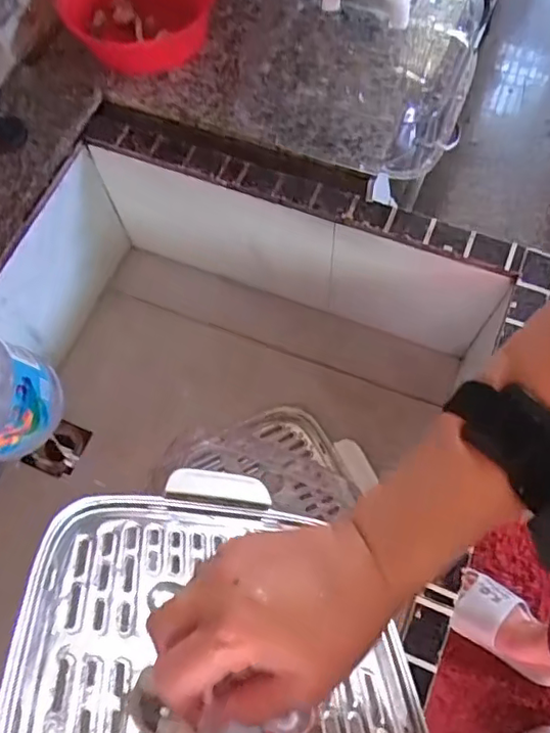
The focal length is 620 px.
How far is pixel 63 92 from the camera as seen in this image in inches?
27.90

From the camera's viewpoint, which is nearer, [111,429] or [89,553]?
[89,553]

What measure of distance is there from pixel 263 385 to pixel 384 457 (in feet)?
0.572

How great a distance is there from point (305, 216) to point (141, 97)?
235mm

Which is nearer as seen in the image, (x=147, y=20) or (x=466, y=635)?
(x=147, y=20)

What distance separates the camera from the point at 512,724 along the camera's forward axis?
105.3 centimetres

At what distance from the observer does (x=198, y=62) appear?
27.22 inches

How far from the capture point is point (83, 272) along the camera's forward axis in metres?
0.759

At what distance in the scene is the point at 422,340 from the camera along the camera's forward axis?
767 mm

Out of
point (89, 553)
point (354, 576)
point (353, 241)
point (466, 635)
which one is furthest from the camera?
point (466, 635)

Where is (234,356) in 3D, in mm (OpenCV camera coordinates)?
(-51, -13, 785)

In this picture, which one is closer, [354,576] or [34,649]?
[354,576]

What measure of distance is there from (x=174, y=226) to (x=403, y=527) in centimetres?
57.9

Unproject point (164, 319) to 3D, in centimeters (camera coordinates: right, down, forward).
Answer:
(-14.4, -6.1, 80.5)

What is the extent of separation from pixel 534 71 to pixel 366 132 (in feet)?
4.914

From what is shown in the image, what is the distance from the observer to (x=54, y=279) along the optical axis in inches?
28.17

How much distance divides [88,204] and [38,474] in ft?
1.069

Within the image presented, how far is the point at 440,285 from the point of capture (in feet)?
2.177

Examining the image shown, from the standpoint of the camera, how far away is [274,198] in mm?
643

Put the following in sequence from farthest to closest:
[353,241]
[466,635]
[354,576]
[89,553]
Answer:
[466,635], [353,241], [89,553], [354,576]

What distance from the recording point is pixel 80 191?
2.376ft

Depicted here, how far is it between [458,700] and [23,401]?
104.6 centimetres

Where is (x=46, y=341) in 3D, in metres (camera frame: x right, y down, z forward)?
(-0.263, -0.028, 0.716)
